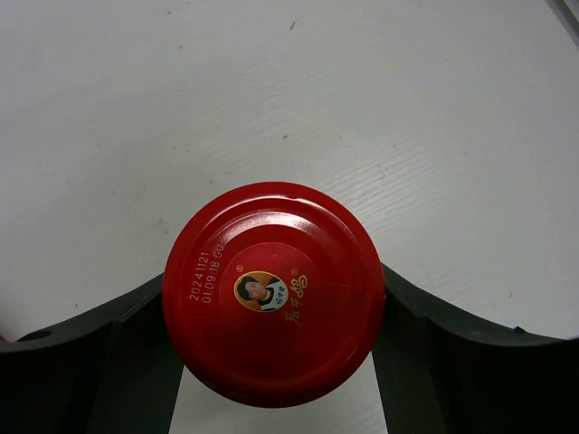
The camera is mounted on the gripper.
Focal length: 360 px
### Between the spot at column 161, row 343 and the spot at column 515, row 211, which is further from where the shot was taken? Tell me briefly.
Farther: the spot at column 515, row 211

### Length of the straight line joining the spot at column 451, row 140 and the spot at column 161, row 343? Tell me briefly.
Best guess: 24.3 centimeters.

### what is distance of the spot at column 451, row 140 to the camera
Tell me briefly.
Around 25.4 centimeters.

